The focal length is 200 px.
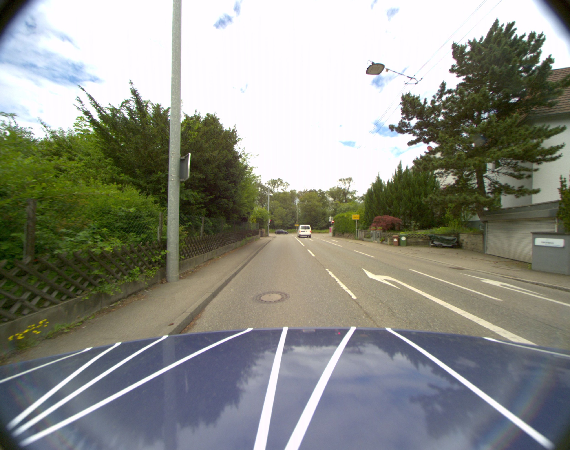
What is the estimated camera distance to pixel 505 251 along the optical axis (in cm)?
1024

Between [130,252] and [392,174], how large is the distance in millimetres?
25760

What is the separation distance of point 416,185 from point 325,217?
4677 cm

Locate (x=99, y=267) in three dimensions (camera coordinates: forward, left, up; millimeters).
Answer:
(3259, 3039, -653)

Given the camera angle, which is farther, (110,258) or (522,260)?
(522,260)

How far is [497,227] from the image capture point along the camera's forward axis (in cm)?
1090

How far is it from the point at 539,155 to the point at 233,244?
16.2m

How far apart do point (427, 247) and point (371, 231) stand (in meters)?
5.94

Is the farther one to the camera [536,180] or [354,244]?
[354,244]

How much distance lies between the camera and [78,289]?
2.95 metres

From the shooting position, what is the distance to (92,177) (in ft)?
18.4

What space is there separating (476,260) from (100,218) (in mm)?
15397

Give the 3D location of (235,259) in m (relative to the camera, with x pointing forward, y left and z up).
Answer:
(9.42, 2.37, -1.51)

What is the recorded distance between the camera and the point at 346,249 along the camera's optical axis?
14.8 m

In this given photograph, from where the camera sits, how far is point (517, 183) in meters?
12.3

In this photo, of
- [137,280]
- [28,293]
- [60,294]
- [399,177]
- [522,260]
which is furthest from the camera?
[399,177]

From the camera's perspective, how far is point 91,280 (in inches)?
124

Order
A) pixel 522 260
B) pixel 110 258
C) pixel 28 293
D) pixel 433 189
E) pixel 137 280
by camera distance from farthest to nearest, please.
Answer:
1. pixel 433 189
2. pixel 522 260
3. pixel 137 280
4. pixel 110 258
5. pixel 28 293

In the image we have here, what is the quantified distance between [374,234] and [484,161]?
40.2ft

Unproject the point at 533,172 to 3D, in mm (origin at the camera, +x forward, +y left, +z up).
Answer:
(9859, -12199, 2679)

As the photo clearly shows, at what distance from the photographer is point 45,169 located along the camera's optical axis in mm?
2752

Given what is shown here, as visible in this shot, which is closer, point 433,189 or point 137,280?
point 137,280

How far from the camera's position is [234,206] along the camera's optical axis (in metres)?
11.7
